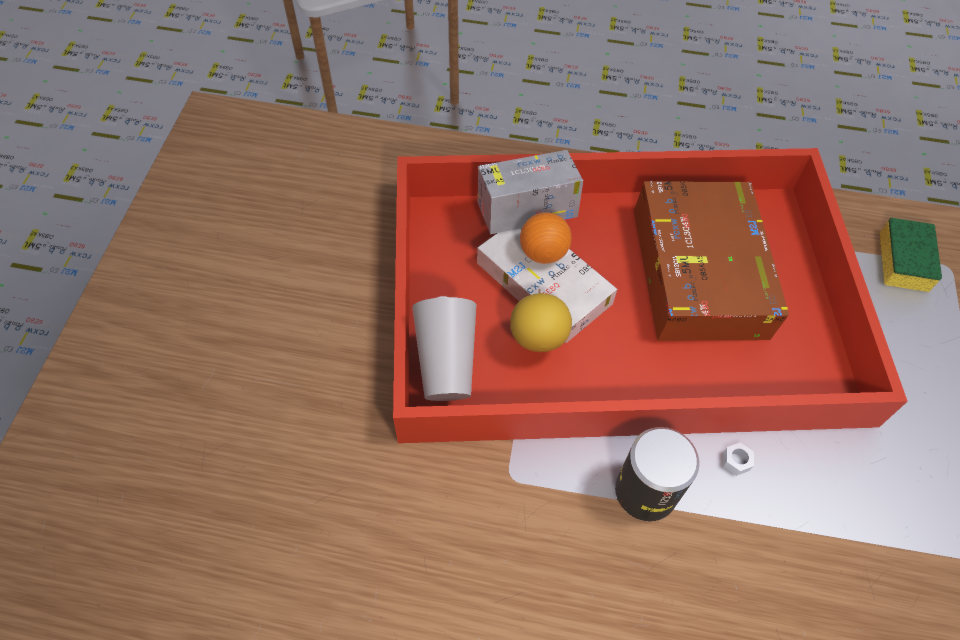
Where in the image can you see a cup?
[445, 346]

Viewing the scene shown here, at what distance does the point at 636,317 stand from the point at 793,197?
0.332m

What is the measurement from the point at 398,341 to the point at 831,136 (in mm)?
1951

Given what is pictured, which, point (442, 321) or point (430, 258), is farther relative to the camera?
point (430, 258)

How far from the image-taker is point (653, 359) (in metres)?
1.034

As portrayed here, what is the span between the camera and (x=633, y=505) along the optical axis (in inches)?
35.36

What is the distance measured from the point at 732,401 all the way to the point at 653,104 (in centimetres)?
174.2

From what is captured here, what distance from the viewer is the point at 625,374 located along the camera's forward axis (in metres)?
1.022

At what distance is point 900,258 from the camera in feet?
3.559

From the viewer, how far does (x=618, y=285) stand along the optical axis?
109.4 cm

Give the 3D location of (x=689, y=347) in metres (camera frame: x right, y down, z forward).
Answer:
(0.276, 0.036, 1.044)

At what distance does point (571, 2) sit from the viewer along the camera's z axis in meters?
2.720

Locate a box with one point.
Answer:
[528,190]

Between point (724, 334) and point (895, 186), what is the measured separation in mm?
1610

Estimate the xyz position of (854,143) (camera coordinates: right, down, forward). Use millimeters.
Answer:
(1131, -533, 2396)

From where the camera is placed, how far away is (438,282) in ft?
3.581

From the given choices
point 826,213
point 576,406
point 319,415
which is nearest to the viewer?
point 576,406

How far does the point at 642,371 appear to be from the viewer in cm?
102.4

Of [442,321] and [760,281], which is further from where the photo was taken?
[760,281]
